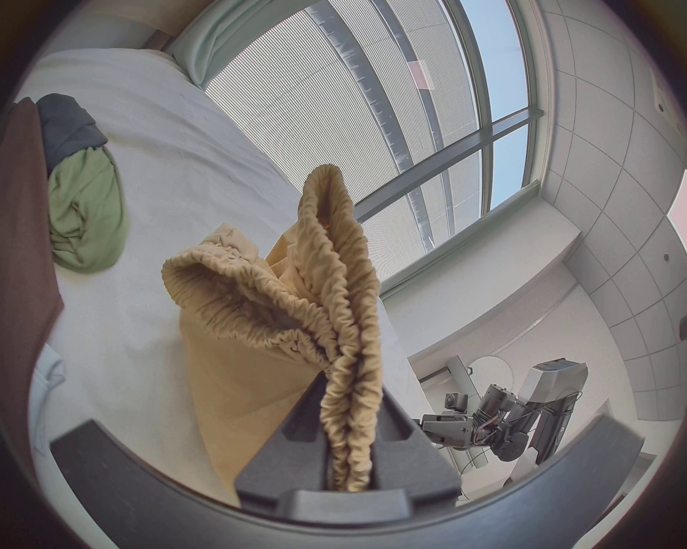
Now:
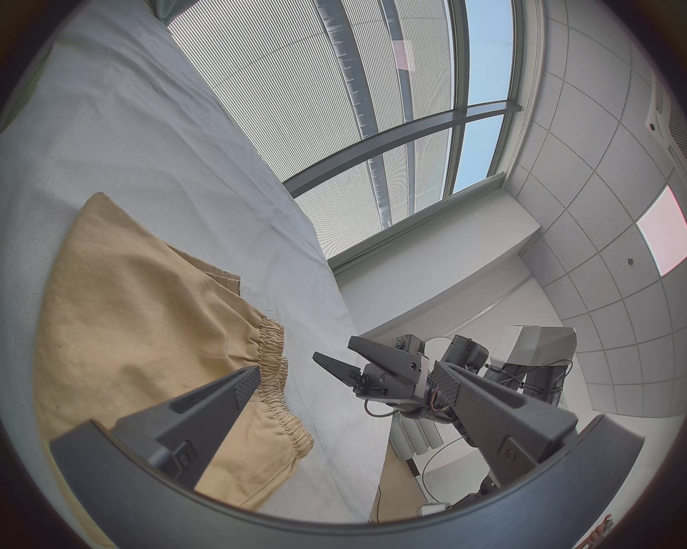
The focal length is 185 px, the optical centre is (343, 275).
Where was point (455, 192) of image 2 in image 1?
[493, 208]
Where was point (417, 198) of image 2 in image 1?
[456, 219]
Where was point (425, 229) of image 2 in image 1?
[467, 248]
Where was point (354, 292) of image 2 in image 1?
[402, 316]
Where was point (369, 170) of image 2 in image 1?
[408, 198]
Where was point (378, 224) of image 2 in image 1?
[421, 248]
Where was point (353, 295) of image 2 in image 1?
[401, 318]
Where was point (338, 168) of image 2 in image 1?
[380, 204]
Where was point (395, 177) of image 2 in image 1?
[434, 204]
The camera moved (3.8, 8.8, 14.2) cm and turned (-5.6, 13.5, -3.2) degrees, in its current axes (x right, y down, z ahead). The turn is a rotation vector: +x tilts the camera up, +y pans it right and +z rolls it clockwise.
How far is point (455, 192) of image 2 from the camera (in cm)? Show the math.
In image 1: (493, 208)
Lens distortion: too large to triangulate
Depth ≈ 201.2 cm
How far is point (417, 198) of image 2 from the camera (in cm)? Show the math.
In image 1: (456, 219)
Lens distortion: too large to triangulate
Depth ≈ 188.1 cm
